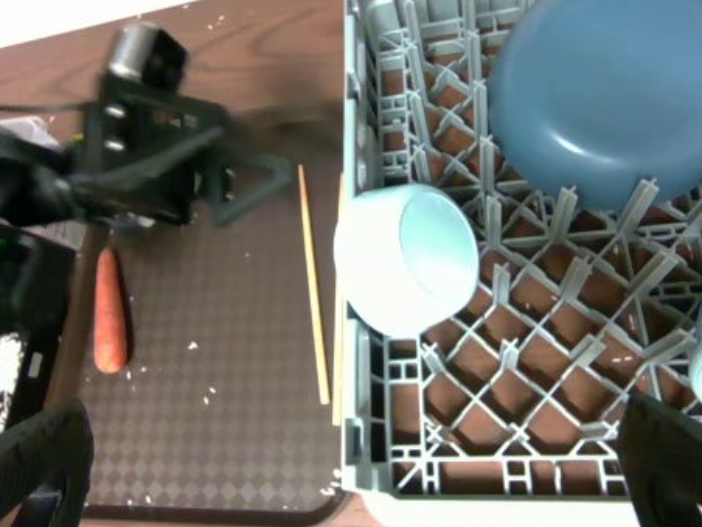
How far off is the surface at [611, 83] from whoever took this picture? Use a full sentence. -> Relative to the camera, the surface at [611, 83] sits at a depth of 36.1 cm.
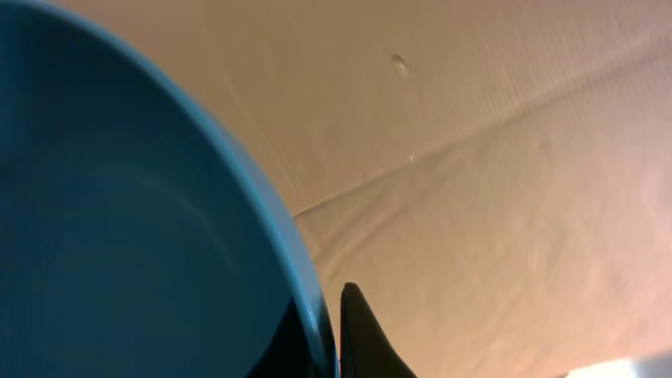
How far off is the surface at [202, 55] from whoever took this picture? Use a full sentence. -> Relative to the camera, the surface at [202, 55] sits at a depth of 42.9 cm.
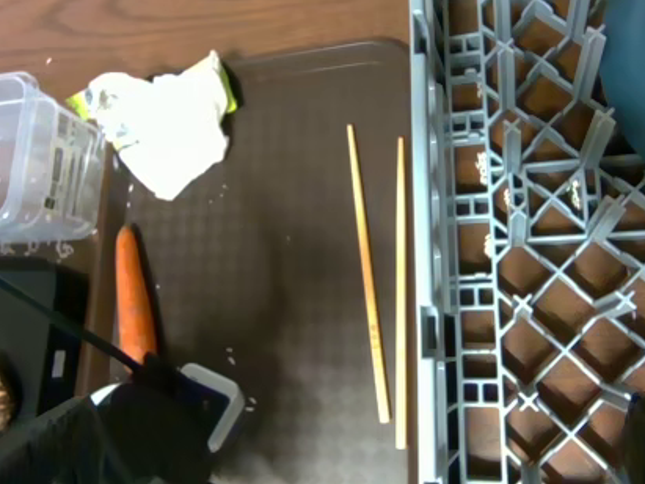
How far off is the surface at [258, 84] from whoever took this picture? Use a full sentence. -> Relative to the camera, the surface at [258, 84] sits at a depth of 47.6 cm.
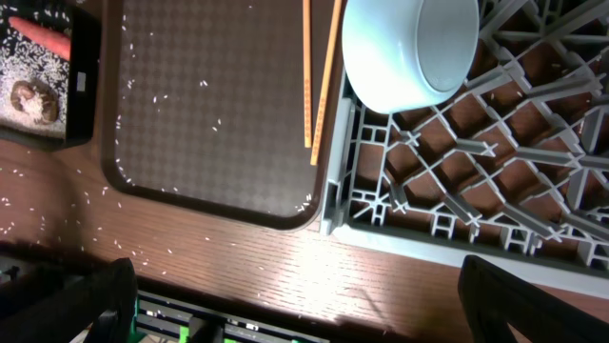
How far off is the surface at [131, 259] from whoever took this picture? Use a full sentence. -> Relative to the camera, the surface at [131, 259] sits at a depth of 42.0 cm.
